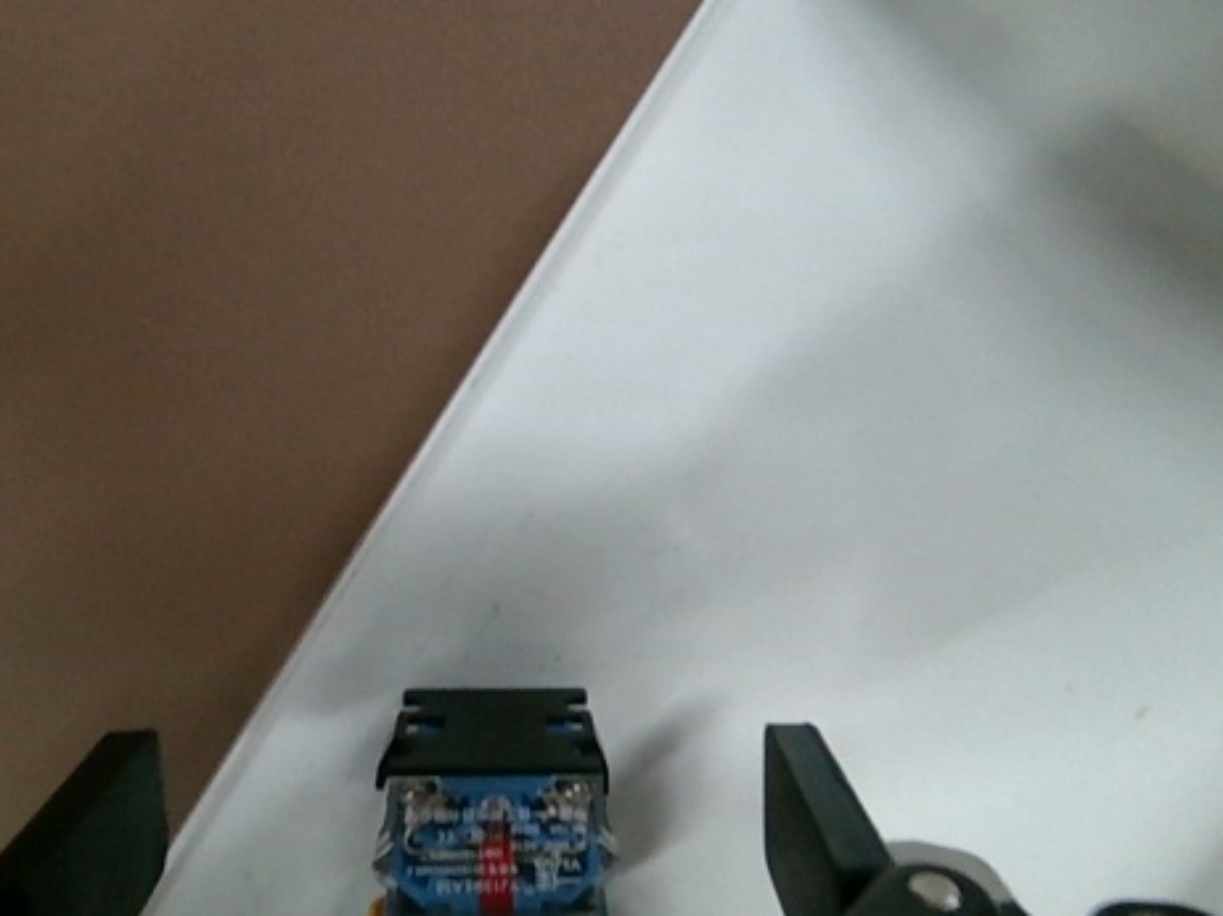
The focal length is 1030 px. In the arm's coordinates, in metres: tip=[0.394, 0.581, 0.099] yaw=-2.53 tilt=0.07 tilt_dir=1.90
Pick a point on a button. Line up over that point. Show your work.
Button: at (491, 848)
Going straight down, the gripper lands at: (463, 745)
Gap right in the image ≈ 0.004 m
Gap up in the image ≈ -0.014 m
Image right, in the arm's axes = (cos(yaw), sin(yaw)) = (cos(-2.53), sin(-2.53)) = (-0.819, -0.574)
Image up, in the arm's axes = (-sin(yaw), cos(yaw)) = (0.574, -0.819)
Move = gap right × image right + gap up × image up = 0.004 × (-0.819, -0.574) + (-0.014) × (0.574, -0.819) = (-0.011, 0.009) m
Goal = tip + move = (0.394, 0.581) + (-0.011, 0.009) = (0.383, 0.590) m
Length of the move = √((-0.011)² + 0.009²) = 0.014 m
Lined up before the move (within 0.02 m)? 0.014 < 0.02, so yes
